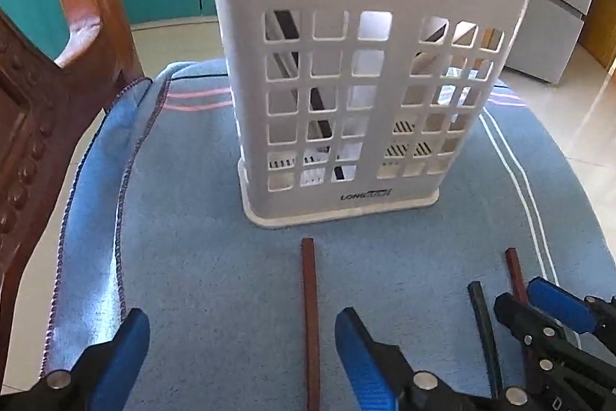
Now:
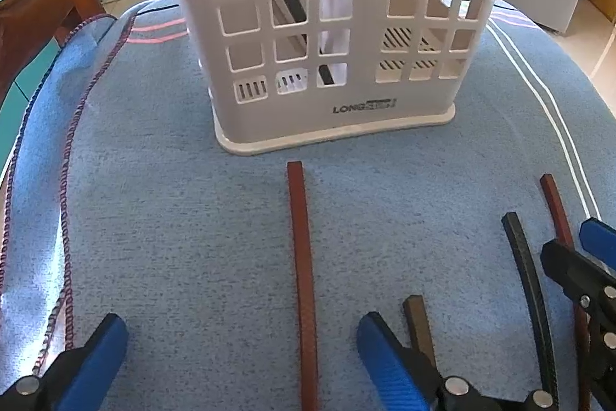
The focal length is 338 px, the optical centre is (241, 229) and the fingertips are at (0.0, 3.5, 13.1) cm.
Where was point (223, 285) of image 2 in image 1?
[248, 333]
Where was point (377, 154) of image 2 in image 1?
[372, 232]
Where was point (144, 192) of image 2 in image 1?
[189, 254]
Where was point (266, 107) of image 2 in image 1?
[290, 195]
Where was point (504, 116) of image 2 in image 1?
[480, 200]
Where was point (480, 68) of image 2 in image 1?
[466, 155]
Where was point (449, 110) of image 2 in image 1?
[434, 195]
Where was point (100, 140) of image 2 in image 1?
[147, 204]
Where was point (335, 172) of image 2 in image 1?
[339, 247]
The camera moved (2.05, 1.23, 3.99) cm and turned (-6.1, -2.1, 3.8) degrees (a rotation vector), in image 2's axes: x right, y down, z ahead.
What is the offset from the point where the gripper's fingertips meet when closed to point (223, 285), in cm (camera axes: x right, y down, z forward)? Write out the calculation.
Same point in image 1: (248, 333)
Lens distortion: small
Without the rotation = (248, 333) rotated by (6.1, 2.1, -3.8) degrees = (266, 294)
Shift in x = 266 − 223 = 43 px
Pixels from centre = 266 − 241 = 25 px
Depth = (focal length × move right − pixels from centre × move ahead) / shift = (338 × 2.05 − 25 × 3.99) / 43 = (692.9 − 99.75) / 43 = 593.15 / 43 = 13.8 cm
Right of the camera = (x − centre x) × depth / focal length = (223 − 241) × 13.8 / 338 = -0.7 cm
Down from the camera = (y − centre y) × depth / focal length = (285 − 229) × 13.8 / 338 = 2.3 cm
Offset = (right, down, depth) − fingertips = (-0.7, 2.3, 13.8) − (0.0, 3.5, 13.1) = (-0.7, -1.2, 0.7) cm
Between the fingers? maybe
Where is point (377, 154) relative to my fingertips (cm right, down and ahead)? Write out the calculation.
Same point in image 1: (372, 232)
Lens distortion: too large to triangulate
Depth ≈ 14.8 cm
Right of the camera ≈ 6.4 cm
Down from the camera ≈ -3.5 cm
Offset = (right, down, depth) − fingertips = (6.4, -3.5, 14.8) − (0.0, 3.5, 13.1) = (6.4, -7.0, 1.7) cm
Between the fingers? no
